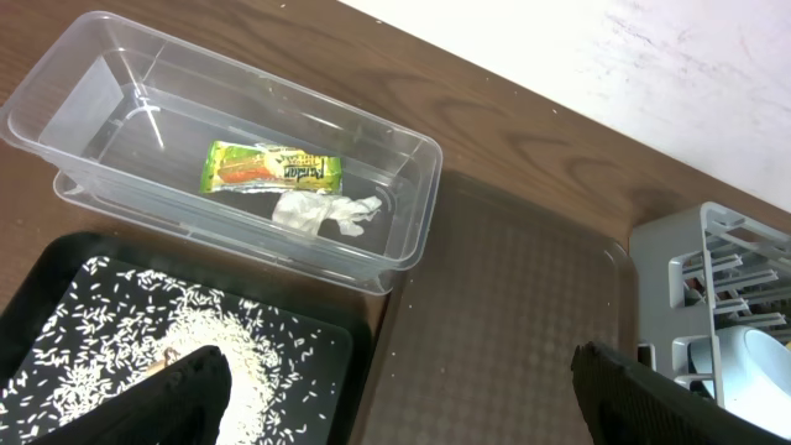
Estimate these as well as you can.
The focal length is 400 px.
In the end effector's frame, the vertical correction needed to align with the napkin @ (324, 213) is 3.8 in down.
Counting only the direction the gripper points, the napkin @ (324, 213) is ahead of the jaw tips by 11.6 in.
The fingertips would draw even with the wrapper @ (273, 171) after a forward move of 12.7 in.
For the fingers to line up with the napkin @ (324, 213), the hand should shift 2.9 in to the left.
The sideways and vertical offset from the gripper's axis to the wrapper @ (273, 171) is 5.0 in to the left and 2.4 in down.
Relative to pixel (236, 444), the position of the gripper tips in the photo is higher.
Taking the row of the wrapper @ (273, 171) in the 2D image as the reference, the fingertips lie below it.
